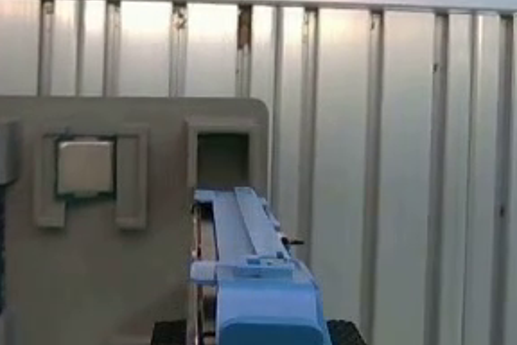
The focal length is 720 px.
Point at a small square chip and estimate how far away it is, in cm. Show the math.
Pixel: (85, 166)
Endpoints: (85, 137), (85, 198)
Apparent size = 198 - 137 = 61 px
True size ≈ 3.5 cm
Depth = focal length · true size / apparent size = 720 · 3.5 / 61 = 41.3 cm
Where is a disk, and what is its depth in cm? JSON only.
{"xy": [248, 261], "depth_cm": 15.1}
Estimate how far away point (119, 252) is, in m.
0.419
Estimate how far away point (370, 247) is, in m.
0.434
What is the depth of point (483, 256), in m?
0.432
